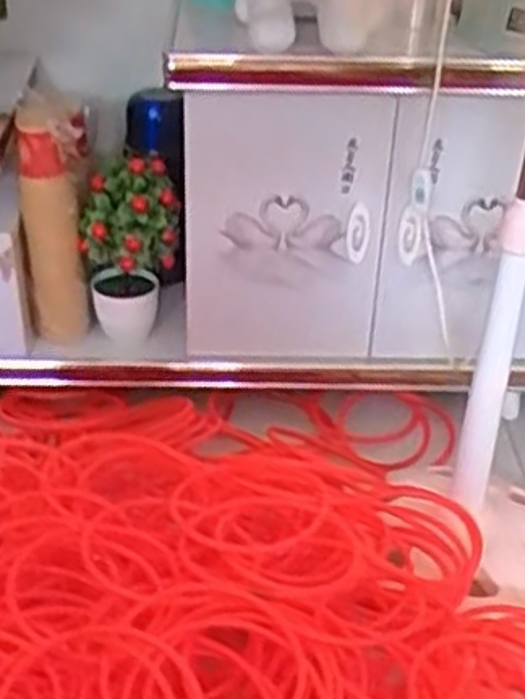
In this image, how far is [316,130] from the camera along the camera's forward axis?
1.216 meters

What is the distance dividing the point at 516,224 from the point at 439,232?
1.038 ft

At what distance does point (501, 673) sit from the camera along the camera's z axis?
3.419 ft

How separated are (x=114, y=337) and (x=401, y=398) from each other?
16.14 inches

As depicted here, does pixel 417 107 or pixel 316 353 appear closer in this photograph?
pixel 417 107

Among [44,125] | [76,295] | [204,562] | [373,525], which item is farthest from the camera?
[76,295]

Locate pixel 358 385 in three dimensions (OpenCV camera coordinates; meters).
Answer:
(0.133, 0.052, 1.420)

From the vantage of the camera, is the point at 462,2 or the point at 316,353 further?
the point at 316,353

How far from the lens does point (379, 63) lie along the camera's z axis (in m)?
1.159

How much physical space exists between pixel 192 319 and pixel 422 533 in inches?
16.95

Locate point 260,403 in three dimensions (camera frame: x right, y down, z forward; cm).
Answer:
(-0.4, 8.0, 146.8)

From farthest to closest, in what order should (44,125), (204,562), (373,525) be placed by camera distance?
(44,125) → (373,525) → (204,562)

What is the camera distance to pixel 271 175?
125.0cm

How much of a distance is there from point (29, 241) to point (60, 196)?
75 mm

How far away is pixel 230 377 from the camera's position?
1389 millimetres

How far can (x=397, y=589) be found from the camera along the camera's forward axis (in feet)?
3.403

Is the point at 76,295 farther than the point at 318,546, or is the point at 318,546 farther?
the point at 76,295

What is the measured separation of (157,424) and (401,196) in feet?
1.459

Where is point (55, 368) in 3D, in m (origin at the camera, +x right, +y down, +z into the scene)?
(-0.281, 0.027, 1.394)

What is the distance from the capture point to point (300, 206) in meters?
1.260

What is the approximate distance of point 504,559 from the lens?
3.812 ft

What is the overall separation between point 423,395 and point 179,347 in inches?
13.69

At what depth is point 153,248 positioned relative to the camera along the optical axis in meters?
1.316
